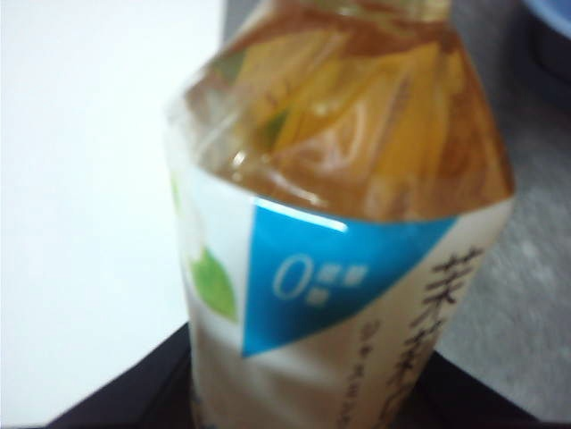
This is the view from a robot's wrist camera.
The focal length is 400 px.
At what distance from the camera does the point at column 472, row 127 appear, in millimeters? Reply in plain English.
Seen from the camera, the point at column 472, row 127 lies at a depth of 255 millimeters.
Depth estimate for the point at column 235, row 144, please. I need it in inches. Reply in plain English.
The camera sees the point at column 235, row 144 at a depth of 11.3 inches.
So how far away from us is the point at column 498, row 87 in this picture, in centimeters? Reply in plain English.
The point at column 498, row 87 has a depth from the camera of 24.4 centimeters.
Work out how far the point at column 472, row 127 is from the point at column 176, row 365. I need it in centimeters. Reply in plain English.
Taking depth into account, the point at column 472, row 127 and the point at column 176, row 365 are 23.4 centimeters apart.
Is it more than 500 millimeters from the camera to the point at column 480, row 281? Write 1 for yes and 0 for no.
0
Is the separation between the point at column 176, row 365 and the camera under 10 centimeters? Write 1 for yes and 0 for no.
1
